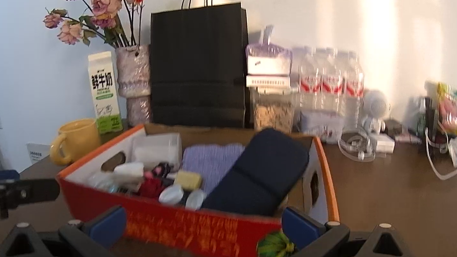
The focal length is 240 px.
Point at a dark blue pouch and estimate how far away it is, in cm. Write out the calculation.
Location: (262, 174)
Edges: (234, 162), (283, 200)
Apparent span = sqrt((283 - 234)^2 + (200 - 162)^2) = 62 px
True span: about 6.9 cm
Distance = focal length * true span / apparent span = 240 * 6.9 / 62 = 26.7 cm
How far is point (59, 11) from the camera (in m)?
0.55
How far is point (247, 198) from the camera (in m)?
0.25
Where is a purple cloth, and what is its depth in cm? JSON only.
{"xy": [214, 164], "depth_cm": 31.6}
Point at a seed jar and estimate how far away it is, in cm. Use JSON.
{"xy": [273, 113], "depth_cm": 55.0}
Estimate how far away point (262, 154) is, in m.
0.27
